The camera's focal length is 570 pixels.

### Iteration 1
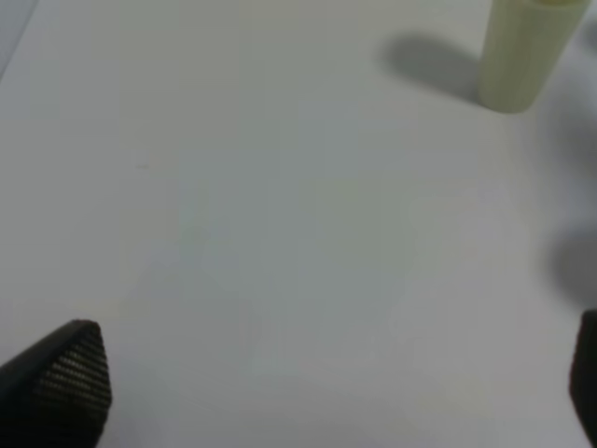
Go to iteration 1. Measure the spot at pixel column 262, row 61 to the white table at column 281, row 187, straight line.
0.152 metres

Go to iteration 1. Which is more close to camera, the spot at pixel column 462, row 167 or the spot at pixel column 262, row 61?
the spot at pixel column 462, row 167


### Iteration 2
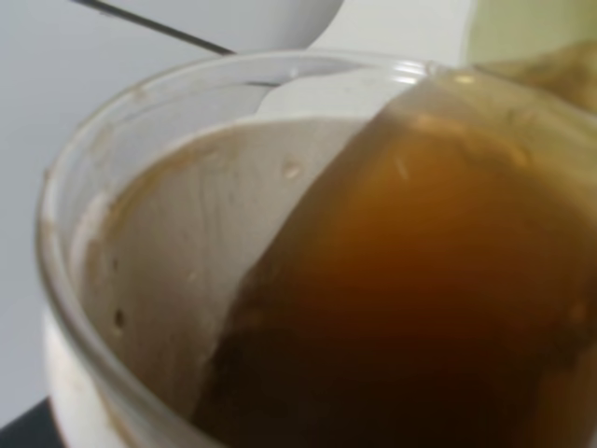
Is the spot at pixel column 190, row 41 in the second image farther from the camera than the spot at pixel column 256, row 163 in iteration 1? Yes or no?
no

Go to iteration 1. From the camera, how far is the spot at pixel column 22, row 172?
0.430 metres

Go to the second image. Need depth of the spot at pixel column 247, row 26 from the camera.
0.324 metres

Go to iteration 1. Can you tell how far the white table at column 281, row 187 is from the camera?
0.418 metres

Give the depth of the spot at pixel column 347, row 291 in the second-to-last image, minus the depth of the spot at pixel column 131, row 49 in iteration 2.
0.062 metres

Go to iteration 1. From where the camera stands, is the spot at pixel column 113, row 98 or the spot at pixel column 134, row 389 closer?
the spot at pixel column 134, row 389

